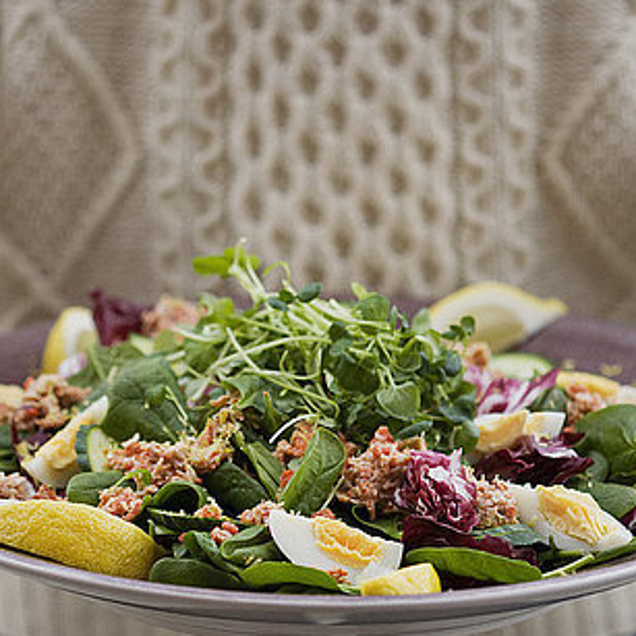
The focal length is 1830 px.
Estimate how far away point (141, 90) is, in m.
0.915
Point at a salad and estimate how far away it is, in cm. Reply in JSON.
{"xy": [299, 452], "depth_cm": 71.2}
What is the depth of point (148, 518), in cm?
68.2
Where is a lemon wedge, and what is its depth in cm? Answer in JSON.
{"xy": [65, 535], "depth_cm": 65.3}
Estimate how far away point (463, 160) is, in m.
0.908
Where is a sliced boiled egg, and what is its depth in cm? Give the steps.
Position in the image: (332, 545)
Opposite edges: (268, 527), (398, 564)
Apparent span = sqrt((398 - 268)**2 + (564 - 527)**2) = 135 px
Actual span ~ 4.9 cm
Distance from the camera = focal length * actual span / apparent span = 1830 * 4.9 / 135 = 66.4 cm
